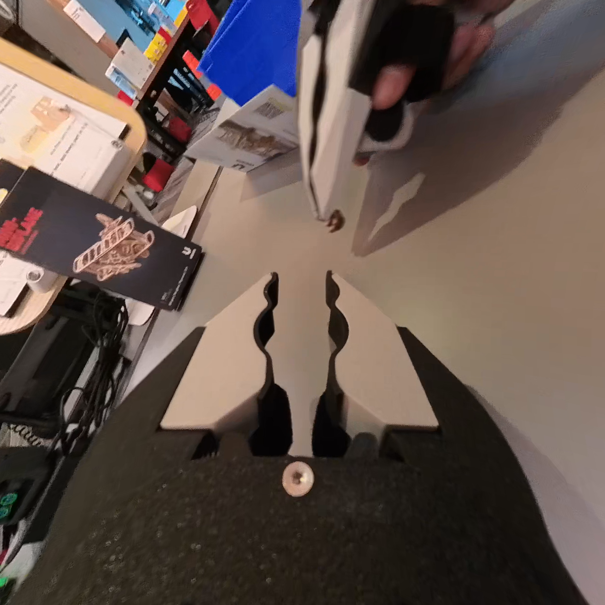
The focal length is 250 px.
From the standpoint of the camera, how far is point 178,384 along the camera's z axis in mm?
73

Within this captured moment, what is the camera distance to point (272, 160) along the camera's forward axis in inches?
12.94

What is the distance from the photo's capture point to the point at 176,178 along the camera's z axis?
3596mm

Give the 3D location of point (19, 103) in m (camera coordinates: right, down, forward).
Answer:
(-0.351, -0.247, 0.315)

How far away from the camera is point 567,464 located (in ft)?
0.283

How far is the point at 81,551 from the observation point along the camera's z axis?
0.042 metres

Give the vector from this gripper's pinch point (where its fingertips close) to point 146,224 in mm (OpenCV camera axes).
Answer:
(-191, -81, 158)

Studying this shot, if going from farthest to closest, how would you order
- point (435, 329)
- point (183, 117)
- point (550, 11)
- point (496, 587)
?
point (183, 117), point (550, 11), point (435, 329), point (496, 587)

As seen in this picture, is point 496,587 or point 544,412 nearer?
point 496,587

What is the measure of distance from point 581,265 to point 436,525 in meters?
0.121

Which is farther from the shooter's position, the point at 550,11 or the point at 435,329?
the point at 550,11

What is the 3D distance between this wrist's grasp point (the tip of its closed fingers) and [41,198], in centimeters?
31.0

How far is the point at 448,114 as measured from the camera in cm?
17.7

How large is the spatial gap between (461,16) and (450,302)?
159 millimetres

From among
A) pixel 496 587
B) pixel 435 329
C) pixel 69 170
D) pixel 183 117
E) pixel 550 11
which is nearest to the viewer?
pixel 496 587

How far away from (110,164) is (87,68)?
6.850 meters

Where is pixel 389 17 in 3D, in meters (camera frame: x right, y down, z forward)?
(0.037, -0.120, 0.107)

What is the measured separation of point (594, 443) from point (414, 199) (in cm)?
14.4

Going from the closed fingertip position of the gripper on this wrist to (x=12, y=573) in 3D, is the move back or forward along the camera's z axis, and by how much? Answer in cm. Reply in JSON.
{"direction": "forward", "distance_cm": 18.6}

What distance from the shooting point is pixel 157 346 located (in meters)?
0.333

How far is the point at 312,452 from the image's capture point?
145 millimetres

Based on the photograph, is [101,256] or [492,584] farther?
[101,256]

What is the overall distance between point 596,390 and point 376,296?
96 millimetres

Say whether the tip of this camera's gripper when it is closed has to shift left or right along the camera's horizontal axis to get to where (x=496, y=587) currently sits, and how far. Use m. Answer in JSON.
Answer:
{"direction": "right", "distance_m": 0.029}

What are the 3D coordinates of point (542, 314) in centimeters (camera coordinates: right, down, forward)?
(10.0, 0.5, 10.5)

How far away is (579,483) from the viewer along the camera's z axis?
83mm

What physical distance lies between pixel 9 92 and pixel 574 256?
0.571 metres
